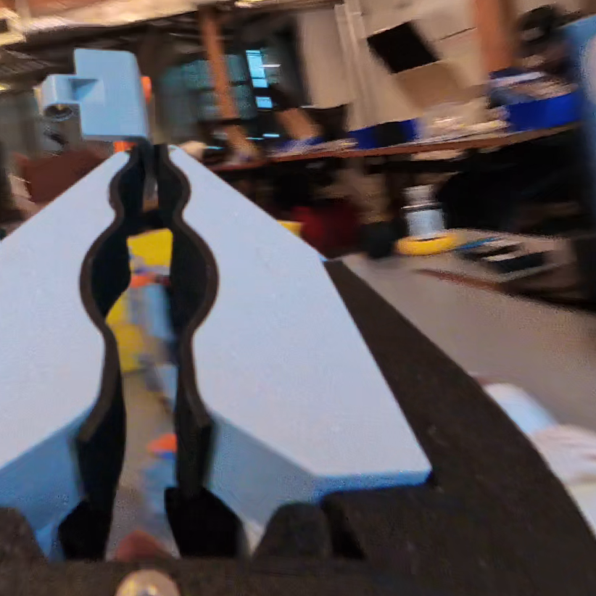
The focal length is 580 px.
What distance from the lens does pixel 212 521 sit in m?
0.293

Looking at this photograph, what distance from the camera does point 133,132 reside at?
12.2 cm

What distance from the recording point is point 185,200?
0.355ft

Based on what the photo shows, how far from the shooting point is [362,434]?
76 mm

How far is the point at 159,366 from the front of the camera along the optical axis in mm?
449

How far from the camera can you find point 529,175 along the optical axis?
8.514 feet

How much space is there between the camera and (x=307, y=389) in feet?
0.261

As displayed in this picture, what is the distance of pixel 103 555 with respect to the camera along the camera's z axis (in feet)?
1.021

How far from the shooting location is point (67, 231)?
0.095 m
